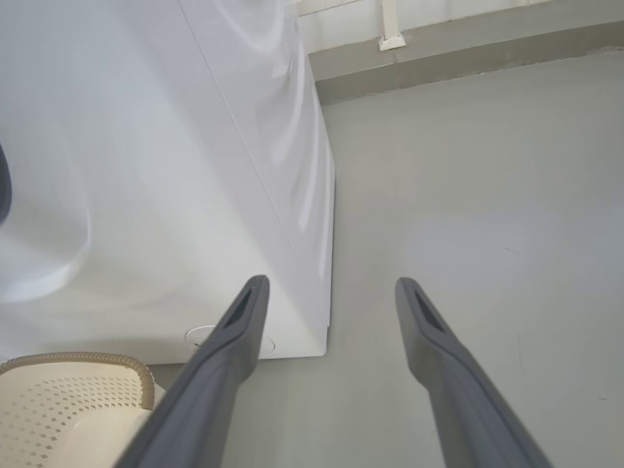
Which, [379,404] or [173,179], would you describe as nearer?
[173,179]

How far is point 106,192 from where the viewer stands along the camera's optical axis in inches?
8.37

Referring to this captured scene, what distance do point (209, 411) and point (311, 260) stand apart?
0.329m

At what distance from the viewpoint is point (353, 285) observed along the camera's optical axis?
1.601 feet

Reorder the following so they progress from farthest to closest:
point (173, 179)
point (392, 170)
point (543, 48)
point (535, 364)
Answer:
point (543, 48) > point (392, 170) > point (535, 364) > point (173, 179)

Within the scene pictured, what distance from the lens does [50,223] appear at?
0.883ft

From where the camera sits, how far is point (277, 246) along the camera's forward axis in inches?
11.36

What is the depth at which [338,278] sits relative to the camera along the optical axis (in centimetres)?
50.6

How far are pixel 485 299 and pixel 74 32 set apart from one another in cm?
47.2

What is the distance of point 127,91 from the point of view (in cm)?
16.0

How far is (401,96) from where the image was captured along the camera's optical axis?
0.826m

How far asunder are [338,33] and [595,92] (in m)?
0.665

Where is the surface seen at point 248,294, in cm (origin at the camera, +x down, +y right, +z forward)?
(1.8, -1.8, 9.4)

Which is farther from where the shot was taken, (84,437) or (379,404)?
(84,437)

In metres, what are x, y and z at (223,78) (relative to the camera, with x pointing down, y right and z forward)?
(-0.107, -0.060, 0.217)

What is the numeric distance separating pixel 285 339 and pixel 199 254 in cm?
17.6

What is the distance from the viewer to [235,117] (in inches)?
9.05

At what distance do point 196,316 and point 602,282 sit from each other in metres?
0.498

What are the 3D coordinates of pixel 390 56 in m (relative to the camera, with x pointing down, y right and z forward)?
(-0.468, 0.209, 0.823)

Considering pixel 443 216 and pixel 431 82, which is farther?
pixel 431 82

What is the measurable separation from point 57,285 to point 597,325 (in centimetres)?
59.3

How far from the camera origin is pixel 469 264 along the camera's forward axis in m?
0.455

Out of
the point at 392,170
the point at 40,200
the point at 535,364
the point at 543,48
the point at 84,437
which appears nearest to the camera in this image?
the point at 40,200
